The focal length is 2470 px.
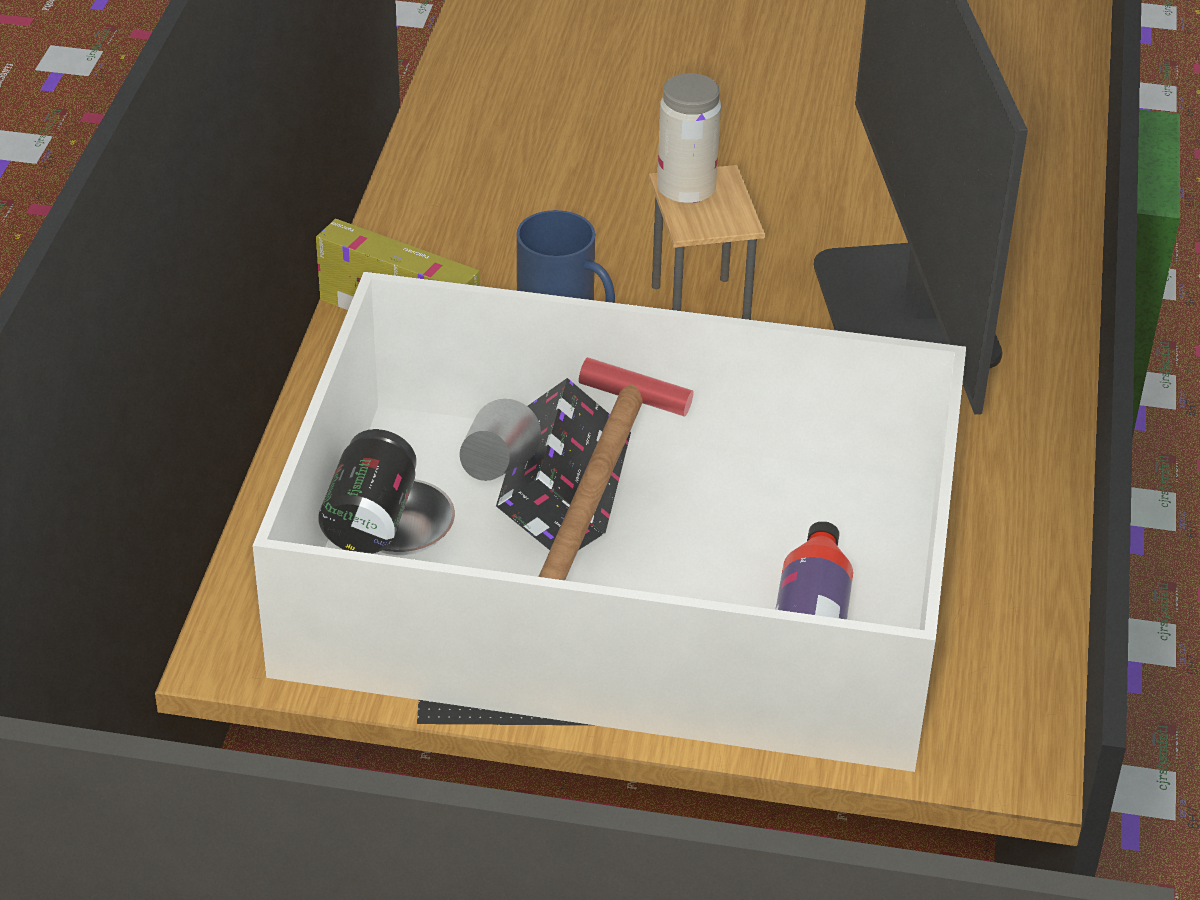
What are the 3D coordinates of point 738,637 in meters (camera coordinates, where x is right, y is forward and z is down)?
(0.120, 2.144, 0.162)

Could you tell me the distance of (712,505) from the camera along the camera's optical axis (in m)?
2.47

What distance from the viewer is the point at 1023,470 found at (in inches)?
99.21

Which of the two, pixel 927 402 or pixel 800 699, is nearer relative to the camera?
pixel 800 699

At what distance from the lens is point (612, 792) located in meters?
3.40

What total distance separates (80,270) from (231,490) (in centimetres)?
75.7

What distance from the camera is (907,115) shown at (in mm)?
2616

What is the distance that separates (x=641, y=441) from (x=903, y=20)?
1.725ft

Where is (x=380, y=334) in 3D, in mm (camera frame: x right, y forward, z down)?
(-222, 2506, -117)

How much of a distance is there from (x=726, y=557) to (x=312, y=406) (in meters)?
0.43

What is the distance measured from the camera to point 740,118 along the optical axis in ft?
9.78

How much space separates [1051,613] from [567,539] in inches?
18.51

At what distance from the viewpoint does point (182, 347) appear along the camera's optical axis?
300.8 cm

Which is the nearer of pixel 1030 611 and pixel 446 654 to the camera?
pixel 446 654

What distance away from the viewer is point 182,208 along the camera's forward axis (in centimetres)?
293.4

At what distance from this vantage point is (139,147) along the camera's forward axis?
274.5 centimetres

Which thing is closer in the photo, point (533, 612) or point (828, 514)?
point (533, 612)
